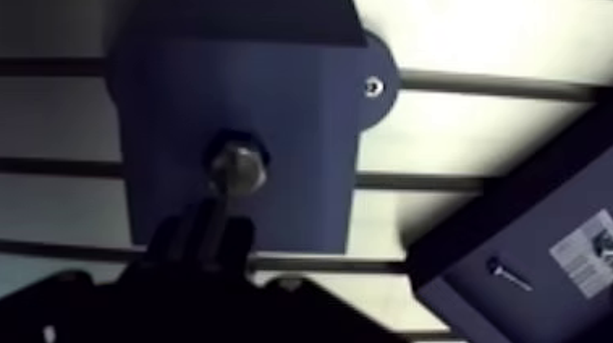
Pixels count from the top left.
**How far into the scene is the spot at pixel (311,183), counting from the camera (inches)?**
7.7 in

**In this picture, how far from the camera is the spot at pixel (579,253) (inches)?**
11.7 in

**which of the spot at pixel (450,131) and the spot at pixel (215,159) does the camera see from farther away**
the spot at pixel (450,131)

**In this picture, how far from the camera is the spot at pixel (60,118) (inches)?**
10.2 in

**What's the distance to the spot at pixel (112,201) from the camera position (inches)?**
11.2 in

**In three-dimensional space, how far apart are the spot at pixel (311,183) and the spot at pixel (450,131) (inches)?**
3.8 in

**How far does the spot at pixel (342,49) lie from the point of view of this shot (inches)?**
6.8 in

